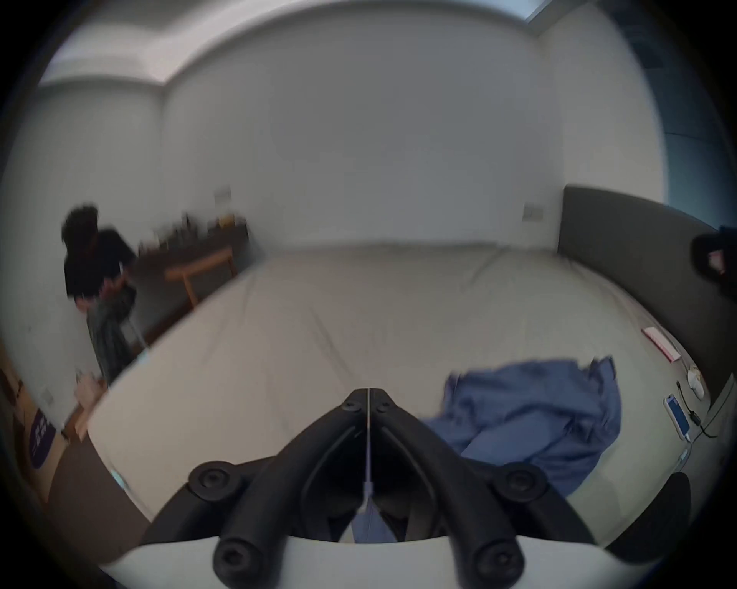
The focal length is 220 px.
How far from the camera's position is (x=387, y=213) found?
1.269 metres

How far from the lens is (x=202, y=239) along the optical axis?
3.244ft

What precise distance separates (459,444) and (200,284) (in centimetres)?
139.0

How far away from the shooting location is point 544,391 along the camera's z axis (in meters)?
0.296

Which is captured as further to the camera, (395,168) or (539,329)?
(395,168)

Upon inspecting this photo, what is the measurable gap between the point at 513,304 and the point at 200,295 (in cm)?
147.4

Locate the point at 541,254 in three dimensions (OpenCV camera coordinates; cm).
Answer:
(102.2, -24.1, 101.5)

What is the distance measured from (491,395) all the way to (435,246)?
934mm

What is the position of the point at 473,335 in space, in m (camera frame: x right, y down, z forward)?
(0.251, 0.096, 0.482)

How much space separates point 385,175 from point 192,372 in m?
1.289

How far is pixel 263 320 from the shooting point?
1.904 feet

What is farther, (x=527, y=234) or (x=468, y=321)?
(x=527, y=234)

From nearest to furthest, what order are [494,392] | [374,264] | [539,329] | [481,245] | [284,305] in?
[494,392] → [539,329] → [284,305] → [374,264] → [481,245]

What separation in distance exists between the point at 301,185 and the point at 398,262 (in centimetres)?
84.0

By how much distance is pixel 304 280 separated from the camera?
81.1 centimetres

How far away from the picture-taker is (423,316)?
56.3cm

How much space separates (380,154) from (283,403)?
1.288 meters

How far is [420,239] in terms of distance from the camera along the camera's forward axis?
4.162 feet

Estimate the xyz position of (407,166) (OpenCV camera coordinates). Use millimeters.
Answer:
(226, -752, 1121)

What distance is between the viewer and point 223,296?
2.378 feet

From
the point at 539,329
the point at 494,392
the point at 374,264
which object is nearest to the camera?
the point at 494,392

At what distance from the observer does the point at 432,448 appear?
0.197 feet

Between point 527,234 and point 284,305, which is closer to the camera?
point 284,305
